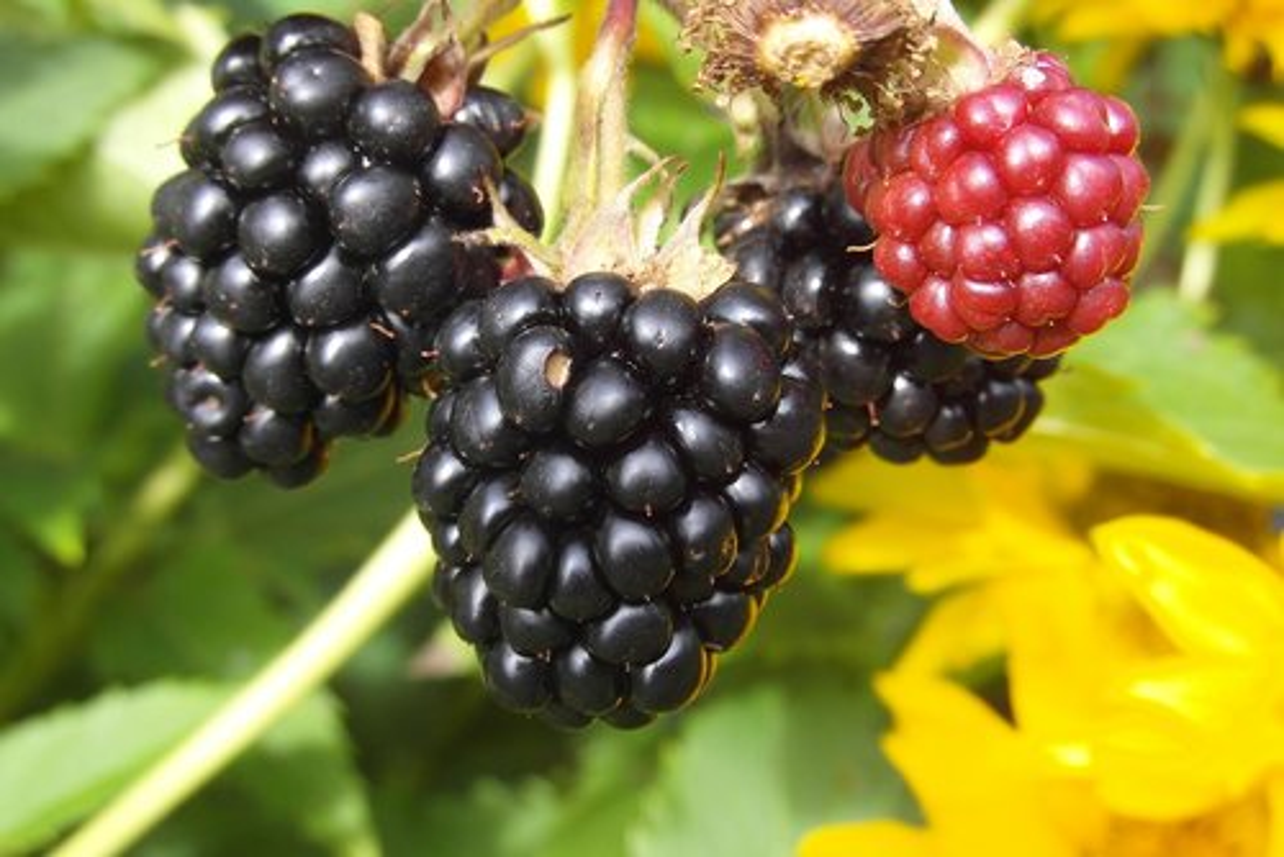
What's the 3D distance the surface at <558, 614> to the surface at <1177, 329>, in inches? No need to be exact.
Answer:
~3 in
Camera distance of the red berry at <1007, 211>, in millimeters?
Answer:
~183 mm
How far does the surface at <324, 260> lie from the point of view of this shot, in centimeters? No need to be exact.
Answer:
~19 cm
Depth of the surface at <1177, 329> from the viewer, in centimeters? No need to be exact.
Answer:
~24 cm
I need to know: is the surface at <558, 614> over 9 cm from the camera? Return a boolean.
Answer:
True
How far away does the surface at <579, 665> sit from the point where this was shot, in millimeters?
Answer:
~184 mm
